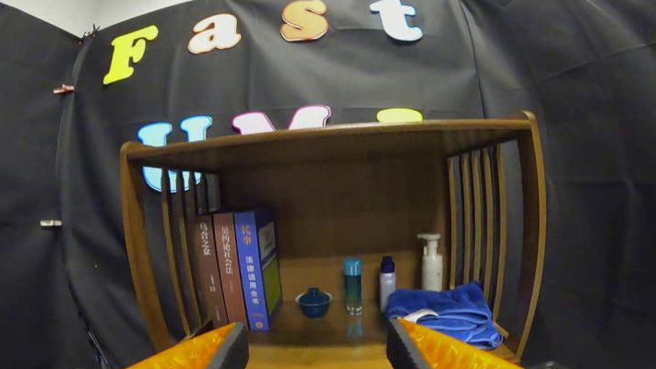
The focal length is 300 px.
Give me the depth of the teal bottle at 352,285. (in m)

0.574 meters.

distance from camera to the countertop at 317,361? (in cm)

39.0 centimeters.

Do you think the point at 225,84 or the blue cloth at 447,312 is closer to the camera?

The blue cloth at 447,312.

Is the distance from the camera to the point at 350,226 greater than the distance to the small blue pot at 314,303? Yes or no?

Yes.

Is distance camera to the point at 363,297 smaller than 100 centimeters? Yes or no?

Yes.

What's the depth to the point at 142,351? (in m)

0.970 meters.

